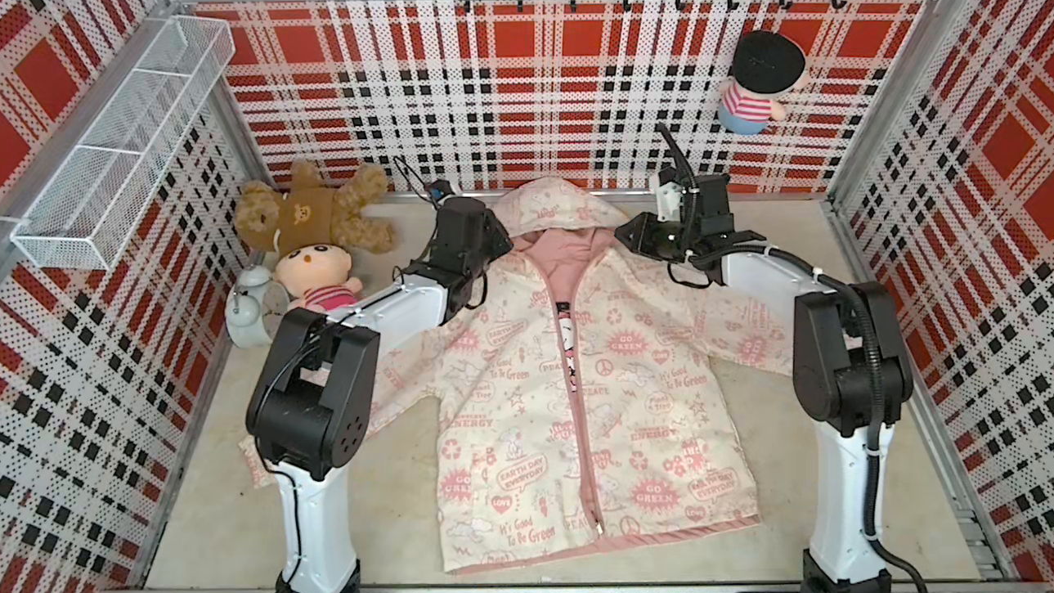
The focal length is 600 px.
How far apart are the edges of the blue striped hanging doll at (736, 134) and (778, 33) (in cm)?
16.8
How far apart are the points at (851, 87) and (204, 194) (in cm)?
116.7
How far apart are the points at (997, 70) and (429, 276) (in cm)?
85.5
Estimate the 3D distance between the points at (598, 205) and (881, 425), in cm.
68.2
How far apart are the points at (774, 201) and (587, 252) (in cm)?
43.4
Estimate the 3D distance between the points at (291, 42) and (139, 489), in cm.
72.6
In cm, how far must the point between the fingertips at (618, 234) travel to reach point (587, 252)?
11.3
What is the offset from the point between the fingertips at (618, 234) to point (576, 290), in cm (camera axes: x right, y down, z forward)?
-6.9, 9.9, 4.1
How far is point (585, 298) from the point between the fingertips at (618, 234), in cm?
13.1
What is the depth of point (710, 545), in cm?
81.8
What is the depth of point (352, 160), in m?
1.21
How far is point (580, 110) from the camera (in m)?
1.14
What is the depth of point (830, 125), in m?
1.15
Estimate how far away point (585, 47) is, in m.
1.03
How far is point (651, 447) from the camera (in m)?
0.90
